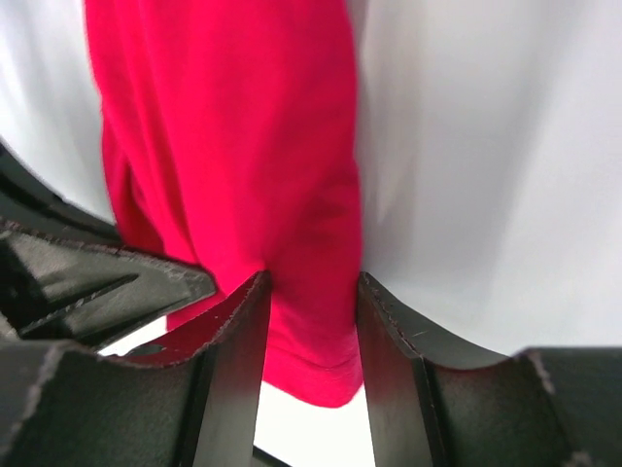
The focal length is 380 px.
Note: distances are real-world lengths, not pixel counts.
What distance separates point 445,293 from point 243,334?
79mm

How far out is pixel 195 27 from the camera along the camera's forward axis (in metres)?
0.121

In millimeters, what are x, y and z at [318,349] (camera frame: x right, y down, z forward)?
(1, 44, 148)

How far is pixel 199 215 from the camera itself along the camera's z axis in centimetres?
15.8

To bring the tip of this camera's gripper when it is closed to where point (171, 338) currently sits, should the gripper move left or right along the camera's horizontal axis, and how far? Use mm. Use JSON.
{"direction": "left", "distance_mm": 31}

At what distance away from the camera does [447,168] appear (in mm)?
122

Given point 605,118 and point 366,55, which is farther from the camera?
point 366,55

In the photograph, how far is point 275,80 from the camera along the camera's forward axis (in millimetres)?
112

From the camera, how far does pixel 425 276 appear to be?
140 mm

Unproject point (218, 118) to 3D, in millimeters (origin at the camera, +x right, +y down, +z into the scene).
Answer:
(-33, -41, 130)

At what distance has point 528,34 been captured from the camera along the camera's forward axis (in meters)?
0.098

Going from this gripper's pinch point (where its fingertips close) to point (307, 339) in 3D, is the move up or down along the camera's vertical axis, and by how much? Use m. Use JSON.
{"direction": "down", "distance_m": 0.023}

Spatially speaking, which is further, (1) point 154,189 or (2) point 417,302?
(1) point 154,189

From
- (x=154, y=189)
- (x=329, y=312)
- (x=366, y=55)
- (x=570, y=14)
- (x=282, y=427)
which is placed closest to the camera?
(x=570, y=14)

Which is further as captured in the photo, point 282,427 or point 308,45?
point 282,427

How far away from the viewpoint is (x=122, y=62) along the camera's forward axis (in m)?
0.157

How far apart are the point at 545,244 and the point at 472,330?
0.042m

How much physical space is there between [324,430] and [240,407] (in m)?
0.135

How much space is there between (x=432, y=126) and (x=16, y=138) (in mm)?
289

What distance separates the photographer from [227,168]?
136 mm

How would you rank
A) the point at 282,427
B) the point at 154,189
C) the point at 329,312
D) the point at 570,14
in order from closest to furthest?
the point at 570,14
the point at 329,312
the point at 154,189
the point at 282,427

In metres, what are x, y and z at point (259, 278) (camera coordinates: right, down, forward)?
(-0.019, 0.015, 0.133)

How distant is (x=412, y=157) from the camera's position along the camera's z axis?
126 millimetres

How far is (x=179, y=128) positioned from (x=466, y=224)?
0.361ft

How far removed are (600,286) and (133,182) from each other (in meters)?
0.200

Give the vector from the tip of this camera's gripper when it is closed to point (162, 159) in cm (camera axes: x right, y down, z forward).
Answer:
(-6.5, -5.0, 1.5)

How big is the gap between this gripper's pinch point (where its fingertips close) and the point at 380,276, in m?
0.027
